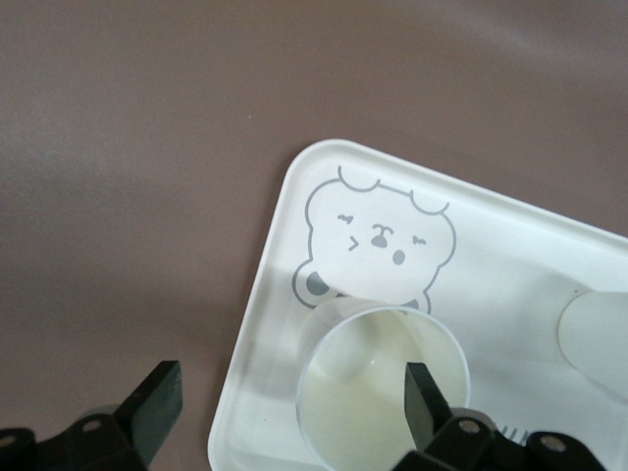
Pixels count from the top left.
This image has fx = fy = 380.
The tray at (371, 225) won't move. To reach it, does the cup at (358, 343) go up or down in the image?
up
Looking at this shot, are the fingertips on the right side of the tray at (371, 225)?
no
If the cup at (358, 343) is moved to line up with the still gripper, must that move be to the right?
no
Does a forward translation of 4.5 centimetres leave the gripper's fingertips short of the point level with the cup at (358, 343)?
yes
